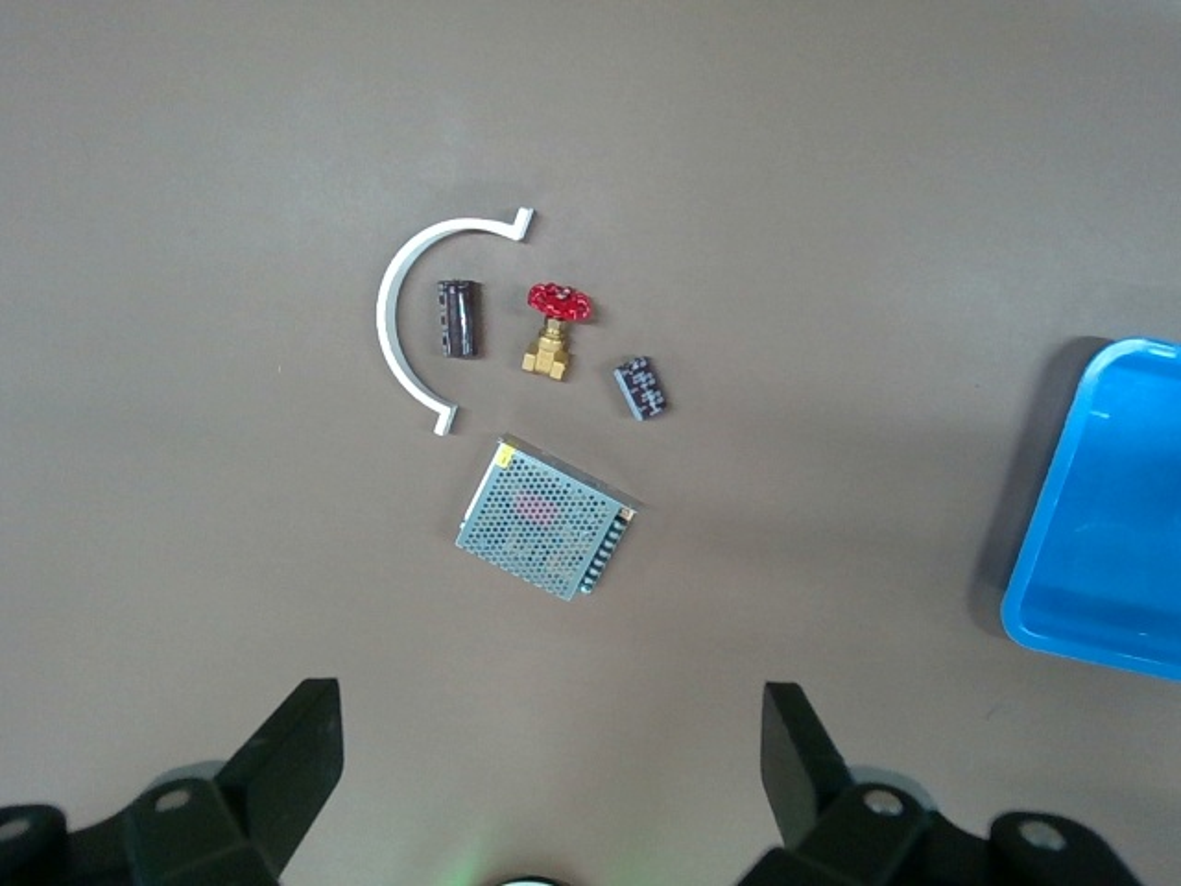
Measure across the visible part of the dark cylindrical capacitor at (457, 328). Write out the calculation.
Real span ≈ 6.1 cm
Opposite edges: (457, 281), (457, 357)
Apparent span = 357 - 281 = 76 px
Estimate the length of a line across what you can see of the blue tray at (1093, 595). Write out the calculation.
Real span ≈ 24.9 cm
Opposite edges: (1091, 362), (1091, 661)
Apparent span = 661 - 362 = 299 px
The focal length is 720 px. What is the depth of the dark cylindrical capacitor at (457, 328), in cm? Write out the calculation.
Distance = focal length · real span / apparent span = 720 · 6.1 / 76 = 57.8 cm
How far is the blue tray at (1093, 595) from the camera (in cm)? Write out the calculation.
Distance = focal length · real span / apparent span = 720 · 24.9 / 299 = 60.0 cm
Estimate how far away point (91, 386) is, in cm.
64.0
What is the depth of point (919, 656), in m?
0.636
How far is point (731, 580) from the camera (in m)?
0.634
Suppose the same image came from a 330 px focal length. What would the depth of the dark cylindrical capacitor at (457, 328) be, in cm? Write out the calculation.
Distance = focal length · real span / apparent span = 330 · 6.1 / 76 = 26.5 cm
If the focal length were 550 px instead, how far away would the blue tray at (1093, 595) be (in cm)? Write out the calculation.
Distance = focal length · real span / apparent span = 550 · 24.9 / 299 = 45.8 cm
